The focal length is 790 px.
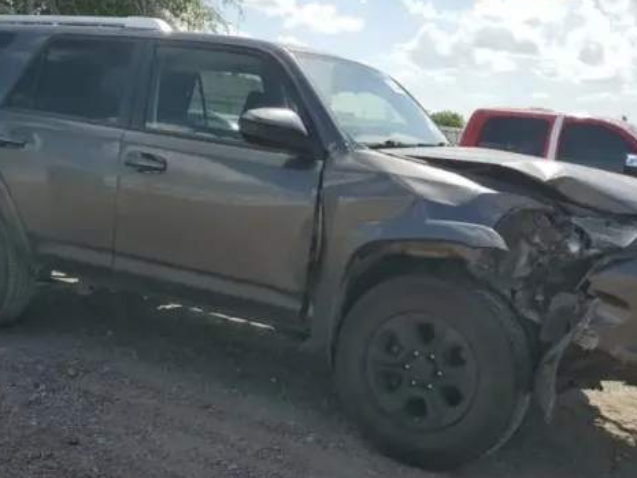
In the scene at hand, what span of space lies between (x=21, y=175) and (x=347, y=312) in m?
2.24

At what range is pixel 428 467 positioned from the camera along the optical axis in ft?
11.9

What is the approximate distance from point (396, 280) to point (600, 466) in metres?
1.41

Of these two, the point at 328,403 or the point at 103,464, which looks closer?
the point at 103,464

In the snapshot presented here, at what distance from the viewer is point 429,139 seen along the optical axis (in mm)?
4679

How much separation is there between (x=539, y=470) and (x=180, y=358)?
2.20 metres

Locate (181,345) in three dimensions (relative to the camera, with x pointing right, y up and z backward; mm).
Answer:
(-887, -691, -5081)

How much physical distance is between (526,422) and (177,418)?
6.22ft

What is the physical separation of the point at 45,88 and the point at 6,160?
20.0 inches

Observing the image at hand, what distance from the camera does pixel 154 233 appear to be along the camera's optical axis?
14.2 ft

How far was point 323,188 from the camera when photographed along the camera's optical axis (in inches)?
152

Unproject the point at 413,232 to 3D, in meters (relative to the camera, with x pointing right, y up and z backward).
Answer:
(0.42, 0.03, -3.58)

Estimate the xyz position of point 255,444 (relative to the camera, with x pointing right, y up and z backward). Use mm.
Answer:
(-303, -986, -3783)

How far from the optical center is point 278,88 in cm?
416

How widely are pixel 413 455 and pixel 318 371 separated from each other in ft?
4.33

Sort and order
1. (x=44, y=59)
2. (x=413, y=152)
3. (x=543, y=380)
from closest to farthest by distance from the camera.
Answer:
1. (x=543, y=380)
2. (x=413, y=152)
3. (x=44, y=59)

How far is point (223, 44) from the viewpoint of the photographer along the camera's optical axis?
14.3 ft

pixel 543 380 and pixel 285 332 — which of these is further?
pixel 285 332

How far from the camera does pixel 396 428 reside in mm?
3661

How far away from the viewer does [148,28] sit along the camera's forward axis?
4651mm

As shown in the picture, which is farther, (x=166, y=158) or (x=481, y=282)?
(x=166, y=158)

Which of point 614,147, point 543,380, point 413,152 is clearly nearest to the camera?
point 543,380

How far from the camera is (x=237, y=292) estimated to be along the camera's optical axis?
13.5 ft
